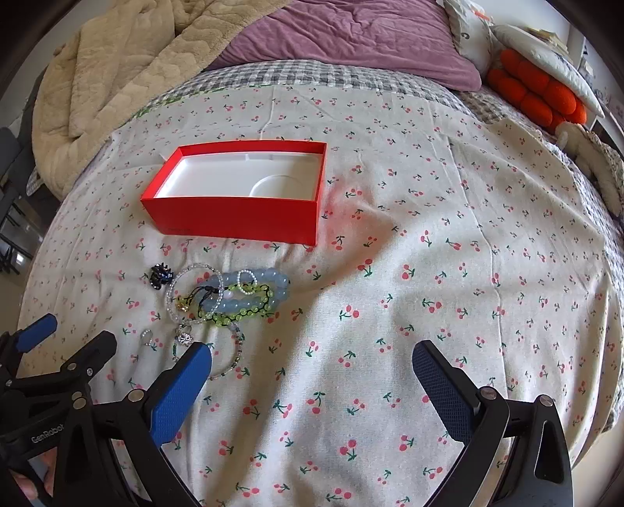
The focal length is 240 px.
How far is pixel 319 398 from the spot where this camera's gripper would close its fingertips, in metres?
0.06

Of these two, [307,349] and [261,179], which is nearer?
[307,349]

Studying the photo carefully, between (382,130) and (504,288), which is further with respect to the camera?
(382,130)

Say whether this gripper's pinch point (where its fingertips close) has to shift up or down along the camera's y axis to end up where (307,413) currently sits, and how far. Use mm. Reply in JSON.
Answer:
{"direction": "down", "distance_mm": 65}

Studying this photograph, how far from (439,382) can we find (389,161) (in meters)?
0.28

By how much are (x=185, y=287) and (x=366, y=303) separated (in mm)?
166

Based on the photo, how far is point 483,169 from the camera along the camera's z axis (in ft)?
0.88

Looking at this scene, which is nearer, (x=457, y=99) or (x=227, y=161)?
(x=227, y=161)

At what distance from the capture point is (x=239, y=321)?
0.19m

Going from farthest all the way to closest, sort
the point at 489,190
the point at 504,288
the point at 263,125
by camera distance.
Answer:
1. the point at 263,125
2. the point at 489,190
3. the point at 504,288

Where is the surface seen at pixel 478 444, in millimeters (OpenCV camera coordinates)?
(46, 47, 42)

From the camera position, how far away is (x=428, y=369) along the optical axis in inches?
3.63

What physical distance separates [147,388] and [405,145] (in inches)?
16.49

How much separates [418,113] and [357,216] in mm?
280

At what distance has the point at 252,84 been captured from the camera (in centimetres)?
34.2

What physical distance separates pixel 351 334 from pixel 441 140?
31.8cm

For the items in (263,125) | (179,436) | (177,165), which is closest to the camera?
(179,436)

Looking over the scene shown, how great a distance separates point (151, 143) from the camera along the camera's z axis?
11.59 inches

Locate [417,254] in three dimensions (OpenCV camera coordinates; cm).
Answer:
(9.5, -1.8, 20.5)

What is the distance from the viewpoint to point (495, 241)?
0.22 meters

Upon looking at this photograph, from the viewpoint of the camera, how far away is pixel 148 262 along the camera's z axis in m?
0.21

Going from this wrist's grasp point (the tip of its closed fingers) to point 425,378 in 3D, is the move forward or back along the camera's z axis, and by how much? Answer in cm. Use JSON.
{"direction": "back", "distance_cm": 3.5}

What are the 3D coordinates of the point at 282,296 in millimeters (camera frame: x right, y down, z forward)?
(-27, 19, 204)

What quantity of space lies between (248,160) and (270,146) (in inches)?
1.12

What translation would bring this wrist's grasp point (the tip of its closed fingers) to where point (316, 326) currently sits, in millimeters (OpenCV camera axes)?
(1, 1, 44)

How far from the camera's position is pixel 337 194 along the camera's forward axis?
0.26 metres

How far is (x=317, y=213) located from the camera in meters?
0.19
